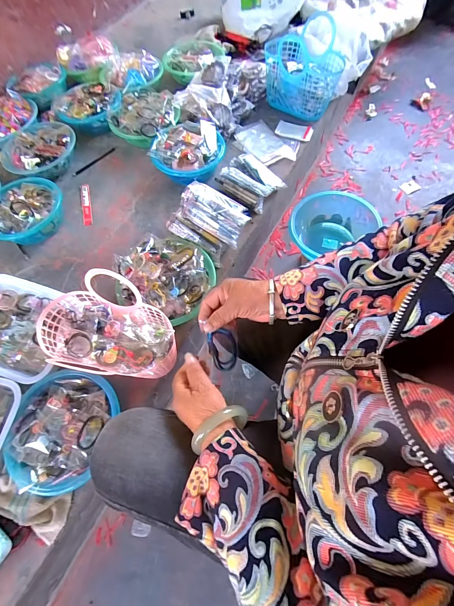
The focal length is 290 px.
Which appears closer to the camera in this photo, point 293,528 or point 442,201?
point 293,528

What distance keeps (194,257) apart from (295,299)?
0.39 m

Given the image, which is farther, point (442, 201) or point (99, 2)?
point (99, 2)

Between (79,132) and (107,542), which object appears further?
(79,132)

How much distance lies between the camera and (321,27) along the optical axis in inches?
38.52

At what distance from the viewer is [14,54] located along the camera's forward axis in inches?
46.46

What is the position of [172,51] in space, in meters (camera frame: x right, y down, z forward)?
(-0.221, -1.017, 1.158)

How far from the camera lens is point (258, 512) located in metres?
0.27

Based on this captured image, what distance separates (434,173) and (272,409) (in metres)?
1.14

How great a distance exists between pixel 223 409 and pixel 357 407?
173 millimetres

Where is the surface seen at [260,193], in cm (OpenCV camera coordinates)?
(9.7, -31.3, 82.2)

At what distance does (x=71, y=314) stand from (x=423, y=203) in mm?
1240

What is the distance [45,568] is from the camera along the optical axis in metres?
0.55

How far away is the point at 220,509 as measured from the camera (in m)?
0.28

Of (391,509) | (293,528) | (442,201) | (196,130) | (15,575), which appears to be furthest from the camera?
(196,130)

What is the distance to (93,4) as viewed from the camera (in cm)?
139.7

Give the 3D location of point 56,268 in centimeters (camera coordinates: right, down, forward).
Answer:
(-48.9, -9.8, 81.8)

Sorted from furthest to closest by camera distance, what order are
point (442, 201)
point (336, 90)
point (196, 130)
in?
point (336, 90) → point (196, 130) → point (442, 201)

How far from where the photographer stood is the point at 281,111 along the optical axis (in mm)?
1075

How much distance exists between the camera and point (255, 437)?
1.271ft

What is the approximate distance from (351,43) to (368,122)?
0.32 meters

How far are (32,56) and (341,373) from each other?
5.855ft

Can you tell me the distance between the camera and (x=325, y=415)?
22.5 centimetres
